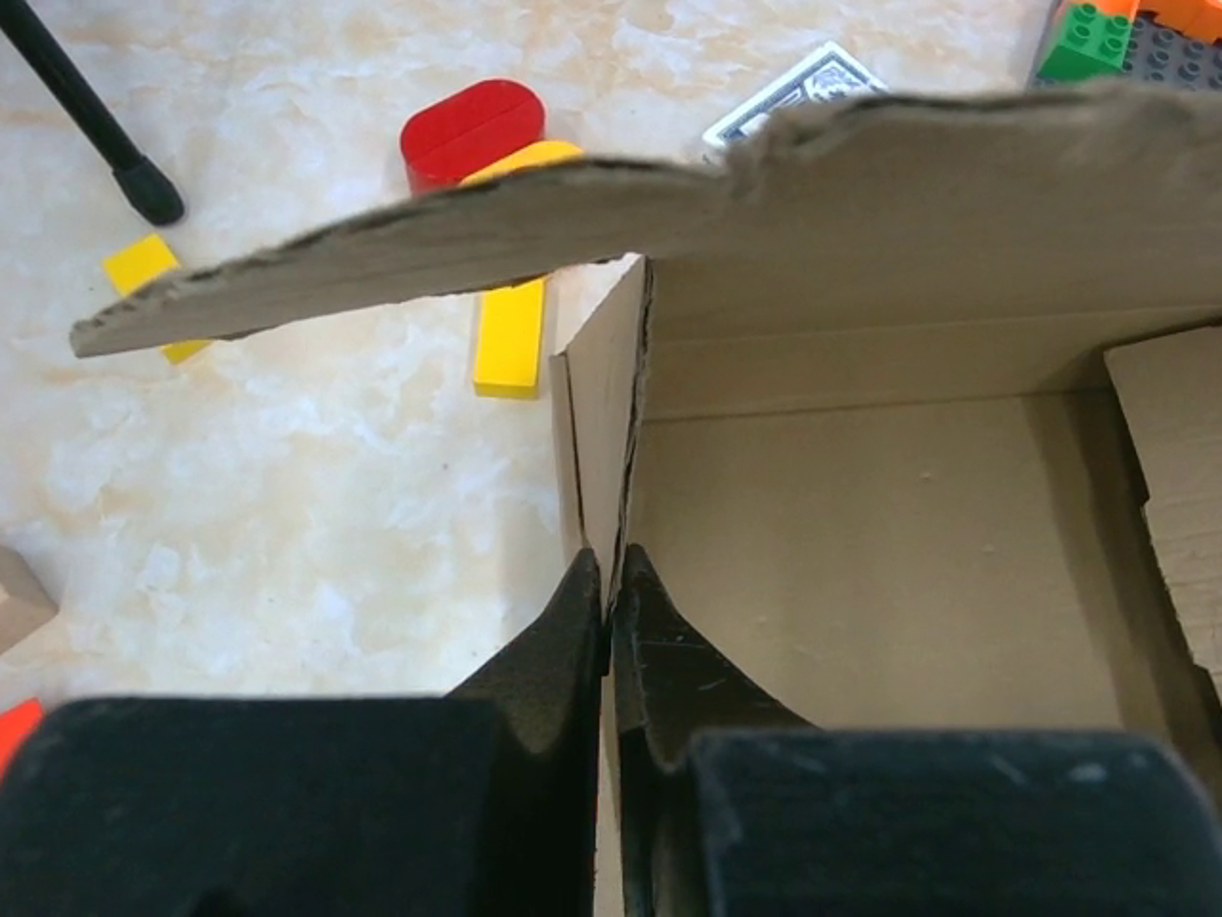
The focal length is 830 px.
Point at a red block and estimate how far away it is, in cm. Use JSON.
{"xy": [478, 125], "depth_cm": 34.1}
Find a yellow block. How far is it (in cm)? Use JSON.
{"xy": [512, 354], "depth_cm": 32.5}
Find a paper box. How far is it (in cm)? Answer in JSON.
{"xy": [871, 457], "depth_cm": 32.7}
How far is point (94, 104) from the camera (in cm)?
31.0
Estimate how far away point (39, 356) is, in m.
0.32
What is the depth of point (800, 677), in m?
0.30
